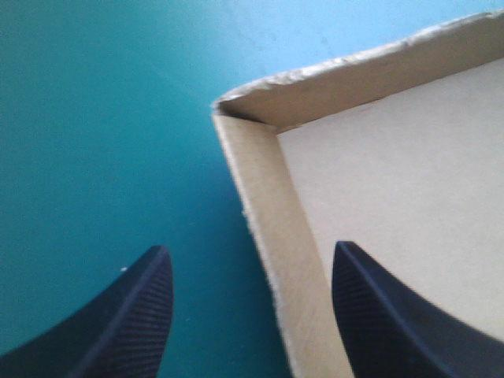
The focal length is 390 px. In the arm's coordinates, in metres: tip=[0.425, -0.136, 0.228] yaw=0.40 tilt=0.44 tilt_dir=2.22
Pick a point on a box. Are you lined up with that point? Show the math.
Box: pixel (373, 147)
Where the gripper would land: (276, 227)
Error right in the picture ≈ 0.065 m
Error up in the picture ≈ 0.052 m
Picture right, in the arm's axes = (cos(yaw), sin(yaw)) = (cos(0.40), sin(0.40)) = (0.921, 0.389)
Picture up, in the arm's axes = (-sin(yaw), cos(yaw)) = (-0.389, 0.921)
Move = error right × picture right + error up × picture up = 0.065 × (0.921, 0.389) + 0.052 × (-0.389, 0.921) = (0.040, 0.073) m
Goal = tip + move = (0.425, -0.136) + (0.040, 0.073) = (0.465, -0.063) m
Distance to move = √(0.040² + 0.073²) = 0.083 m
Lined up (within 0.02 m)? 0.083 ≥ 0.02, so no
